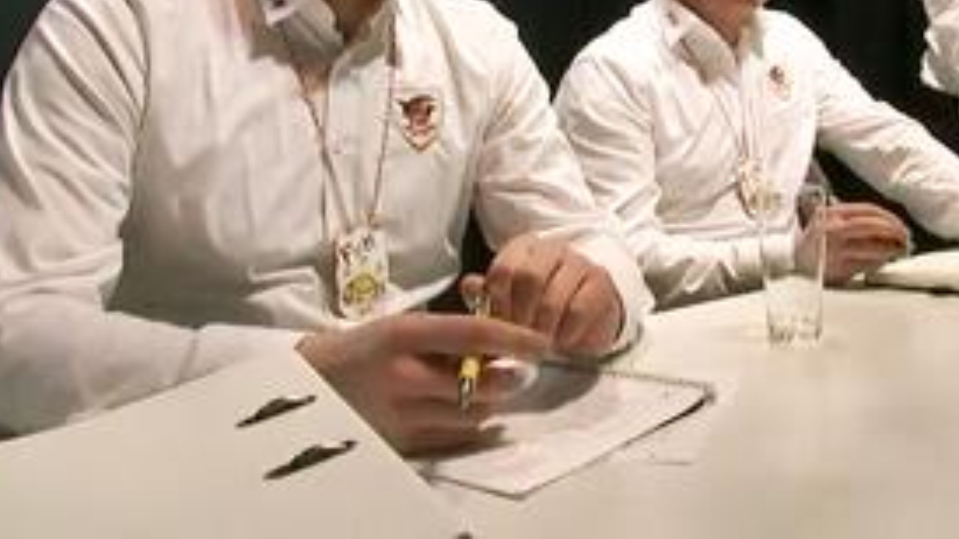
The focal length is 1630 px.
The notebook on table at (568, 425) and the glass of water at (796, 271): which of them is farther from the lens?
the glass of water

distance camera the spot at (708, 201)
2.46 meters

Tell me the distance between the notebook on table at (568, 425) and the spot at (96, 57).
0.60 meters

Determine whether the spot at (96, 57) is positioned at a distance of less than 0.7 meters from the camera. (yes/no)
no

